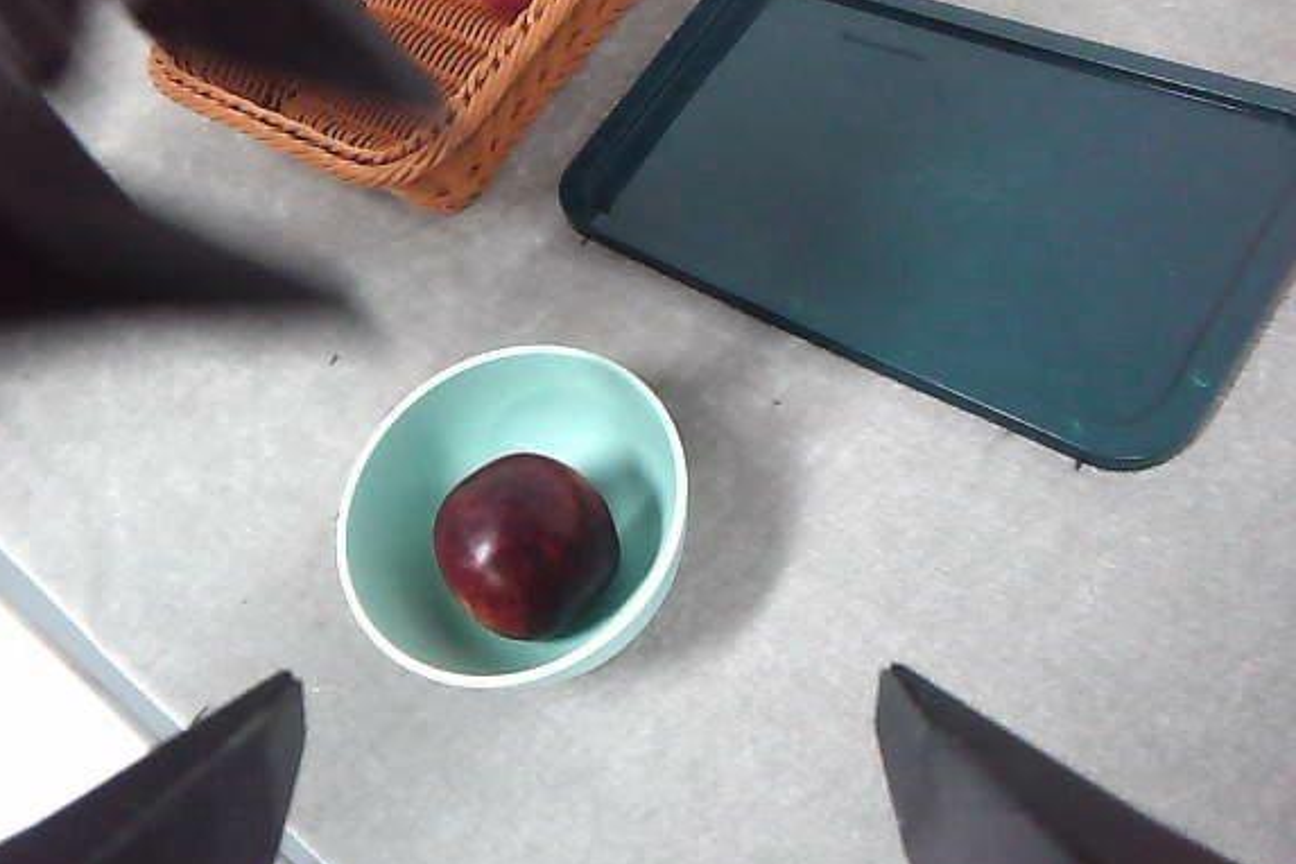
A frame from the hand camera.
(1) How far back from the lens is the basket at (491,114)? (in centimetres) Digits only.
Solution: 43.2
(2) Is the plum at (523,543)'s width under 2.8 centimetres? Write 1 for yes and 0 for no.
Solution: 0
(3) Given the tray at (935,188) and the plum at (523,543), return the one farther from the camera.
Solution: tray
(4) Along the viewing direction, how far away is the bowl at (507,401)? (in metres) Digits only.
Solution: 0.378
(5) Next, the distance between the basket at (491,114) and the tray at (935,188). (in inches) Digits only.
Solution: 7.2
